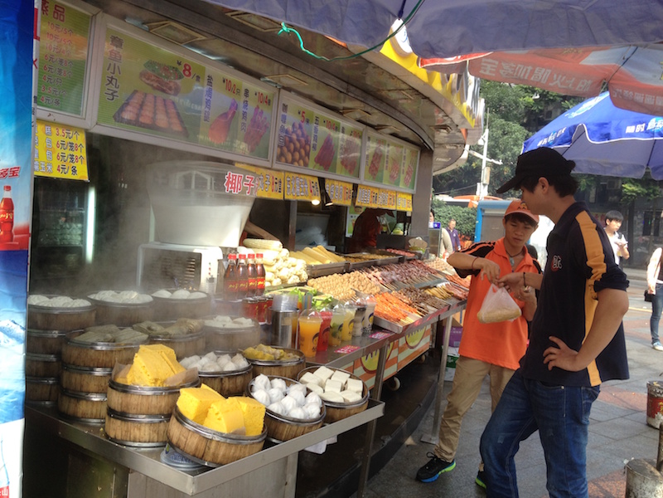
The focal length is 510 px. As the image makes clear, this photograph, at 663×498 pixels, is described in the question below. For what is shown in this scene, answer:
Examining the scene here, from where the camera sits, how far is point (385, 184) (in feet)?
26.7

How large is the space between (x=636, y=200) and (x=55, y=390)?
115 feet

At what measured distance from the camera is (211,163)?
447 centimetres

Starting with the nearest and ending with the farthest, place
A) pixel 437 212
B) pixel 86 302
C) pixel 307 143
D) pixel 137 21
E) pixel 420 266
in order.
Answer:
pixel 86 302 < pixel 137 21 < pixel 307 143 < pixel 420 266 < pixel 437 212

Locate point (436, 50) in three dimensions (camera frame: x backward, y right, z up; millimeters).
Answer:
(-2941, 610, 1155)

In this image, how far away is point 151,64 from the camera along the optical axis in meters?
3.76

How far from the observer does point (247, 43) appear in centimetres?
414

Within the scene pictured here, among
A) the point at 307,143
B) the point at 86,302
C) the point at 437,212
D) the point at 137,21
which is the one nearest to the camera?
the point at 86,302

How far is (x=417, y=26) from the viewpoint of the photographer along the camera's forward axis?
2934 millimetres

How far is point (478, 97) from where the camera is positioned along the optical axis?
9.03m

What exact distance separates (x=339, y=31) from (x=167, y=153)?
9.72 ft

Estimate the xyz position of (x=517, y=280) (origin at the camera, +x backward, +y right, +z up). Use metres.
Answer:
(-4.02, 1.48, -0.25)

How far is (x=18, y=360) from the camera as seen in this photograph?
1.98 metres

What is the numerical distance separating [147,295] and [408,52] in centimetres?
318

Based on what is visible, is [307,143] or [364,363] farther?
[307,143]

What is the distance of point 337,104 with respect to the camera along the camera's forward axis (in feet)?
20.3

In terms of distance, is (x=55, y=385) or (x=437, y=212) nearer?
(x=55, y=385)

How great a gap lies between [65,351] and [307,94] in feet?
13.2

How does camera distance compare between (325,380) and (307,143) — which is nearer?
(325,380)

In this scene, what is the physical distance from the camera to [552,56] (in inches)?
163

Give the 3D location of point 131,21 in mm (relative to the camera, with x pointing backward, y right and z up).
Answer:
(-3551, -1406, 1592)

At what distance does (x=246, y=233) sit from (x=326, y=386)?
326cm

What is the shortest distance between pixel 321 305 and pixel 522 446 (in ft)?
9.93
